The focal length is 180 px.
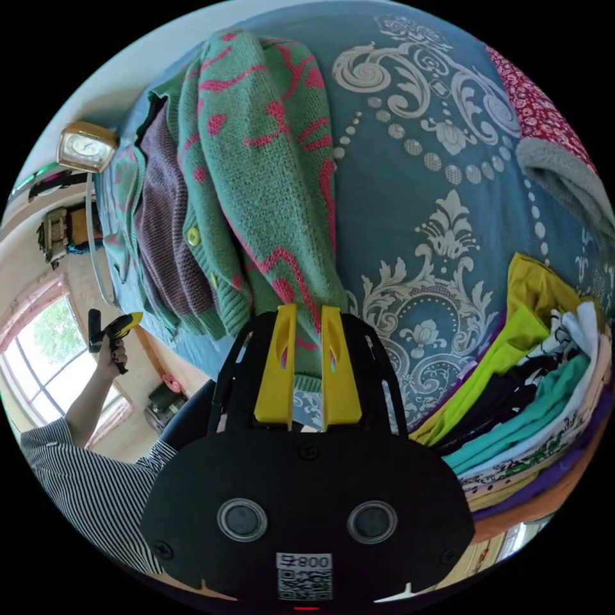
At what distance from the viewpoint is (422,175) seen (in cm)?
14.5

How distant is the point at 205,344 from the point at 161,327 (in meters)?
0.33

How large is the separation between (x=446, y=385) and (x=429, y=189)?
30.6cm

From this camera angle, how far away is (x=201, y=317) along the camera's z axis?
0.33 metres

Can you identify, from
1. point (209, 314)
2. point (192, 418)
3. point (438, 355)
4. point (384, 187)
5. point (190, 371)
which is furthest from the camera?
point (190, 371)

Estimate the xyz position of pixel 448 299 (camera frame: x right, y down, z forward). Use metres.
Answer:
(0.181, -0.017, 0.194)

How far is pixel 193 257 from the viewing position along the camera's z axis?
254 mm

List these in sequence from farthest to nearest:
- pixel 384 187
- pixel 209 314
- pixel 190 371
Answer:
1. pixel 190 371
2. pixel 209 314
3. pixel 384 187

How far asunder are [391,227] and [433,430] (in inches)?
13.98

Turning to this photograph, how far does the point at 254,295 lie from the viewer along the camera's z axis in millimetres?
252

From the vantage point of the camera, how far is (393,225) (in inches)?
7.30

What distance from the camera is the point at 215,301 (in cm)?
29.5

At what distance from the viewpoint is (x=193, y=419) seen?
1.581ft

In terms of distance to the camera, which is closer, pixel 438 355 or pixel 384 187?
pixel 384 187

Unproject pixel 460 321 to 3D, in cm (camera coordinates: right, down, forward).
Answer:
(21.1, 1.3, 19.9)

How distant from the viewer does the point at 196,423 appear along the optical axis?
48.2cm

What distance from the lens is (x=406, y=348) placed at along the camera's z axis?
0.25 meters

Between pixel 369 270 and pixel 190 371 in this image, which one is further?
pixel 190 371

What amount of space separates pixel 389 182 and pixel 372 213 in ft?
0.14

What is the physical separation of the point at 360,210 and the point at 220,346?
1.467 feet

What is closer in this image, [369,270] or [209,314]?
[369,270]

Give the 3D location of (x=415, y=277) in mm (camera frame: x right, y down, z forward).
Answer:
(132, -45, 201)

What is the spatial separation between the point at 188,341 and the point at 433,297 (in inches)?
26.19
